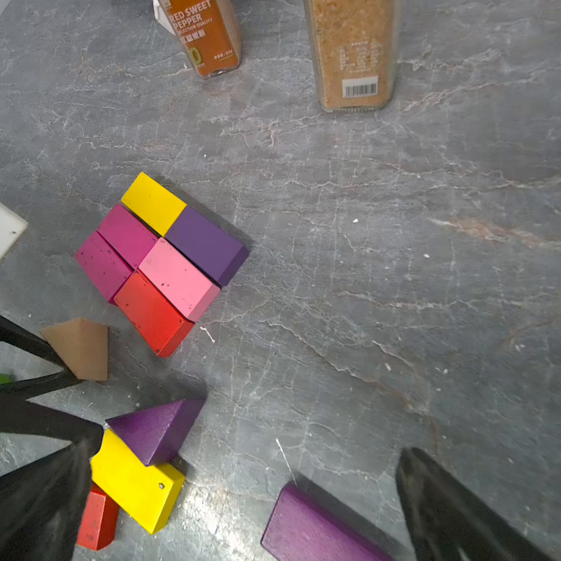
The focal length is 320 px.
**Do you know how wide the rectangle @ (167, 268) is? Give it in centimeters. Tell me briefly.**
A grasp on the rectangle @ (167, 268) requires a jaw opening of about 2.9 centimeters.

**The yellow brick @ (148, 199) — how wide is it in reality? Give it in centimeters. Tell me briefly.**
A gripper closing on the yellow brick @ (148, 199) needs an opening of about 2.9 centimeters.

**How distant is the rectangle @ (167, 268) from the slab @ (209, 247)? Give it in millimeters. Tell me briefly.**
The Euclidean distance from the slab @ (209, 247) to the rectangle @ (167, 268) measures 35 millimeters.

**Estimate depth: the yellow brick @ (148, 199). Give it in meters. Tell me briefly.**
The distance between the lens and the yellow brick @ (148, 199) is 0.262 meters.

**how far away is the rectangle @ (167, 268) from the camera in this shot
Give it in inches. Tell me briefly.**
Looking through the camera, the rectangle @ (167, 268) is about 9.3 inches away.

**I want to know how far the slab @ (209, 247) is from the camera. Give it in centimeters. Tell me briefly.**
The z-distance from the camera to the slab @ (209, 247) is 22.9 centimeters.

